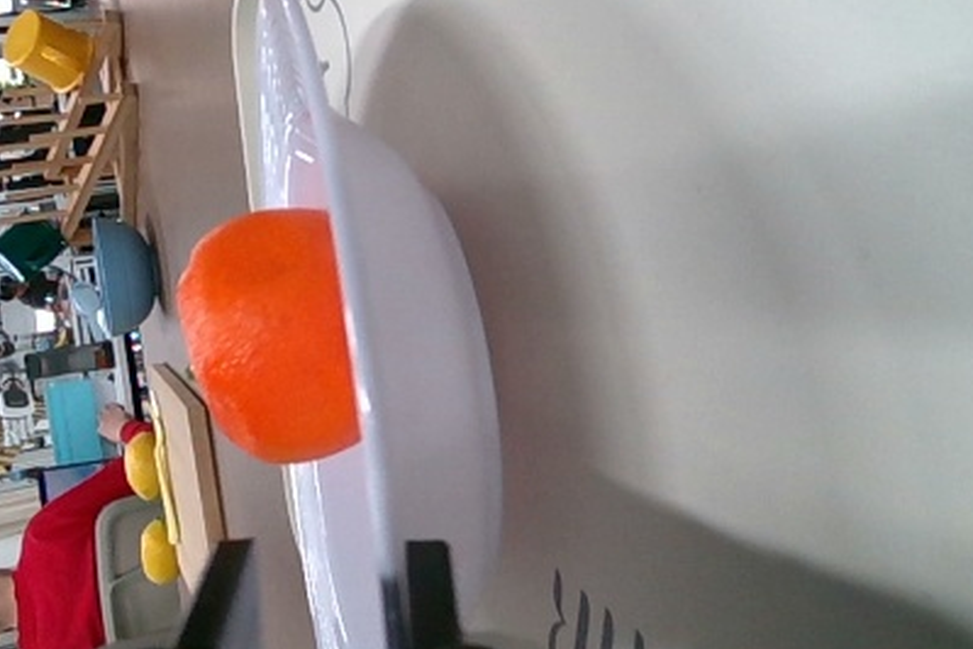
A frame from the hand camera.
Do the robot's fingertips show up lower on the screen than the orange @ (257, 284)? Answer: Yes.
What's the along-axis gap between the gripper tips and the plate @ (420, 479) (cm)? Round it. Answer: 1 cm.
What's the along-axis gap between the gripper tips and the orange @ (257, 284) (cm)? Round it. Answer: 7 cm.
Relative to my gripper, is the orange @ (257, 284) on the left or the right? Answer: Left.
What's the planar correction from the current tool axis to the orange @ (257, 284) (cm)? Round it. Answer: Left 2 cm and up 4 cm.
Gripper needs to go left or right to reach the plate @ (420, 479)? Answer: Right.
